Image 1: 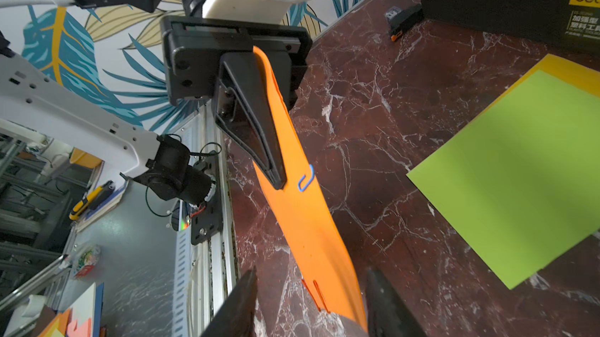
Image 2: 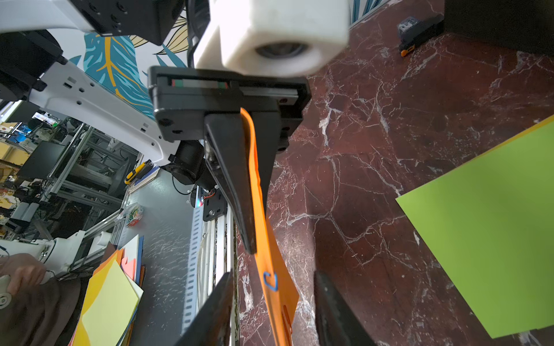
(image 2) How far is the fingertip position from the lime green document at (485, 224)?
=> 10.6 inches
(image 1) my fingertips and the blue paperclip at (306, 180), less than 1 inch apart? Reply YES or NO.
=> NO
